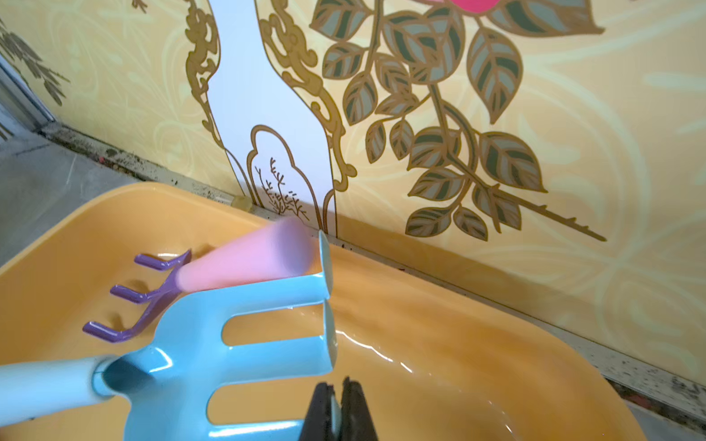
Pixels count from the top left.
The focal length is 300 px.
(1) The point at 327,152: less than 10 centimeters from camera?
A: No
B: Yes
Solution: A
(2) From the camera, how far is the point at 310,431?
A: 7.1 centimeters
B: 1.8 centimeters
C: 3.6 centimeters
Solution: A
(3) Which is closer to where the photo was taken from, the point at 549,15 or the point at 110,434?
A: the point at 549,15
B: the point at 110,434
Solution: A
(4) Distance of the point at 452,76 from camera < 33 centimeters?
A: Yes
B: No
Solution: A
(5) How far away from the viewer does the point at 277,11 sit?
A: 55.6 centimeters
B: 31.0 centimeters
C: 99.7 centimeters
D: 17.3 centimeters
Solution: D
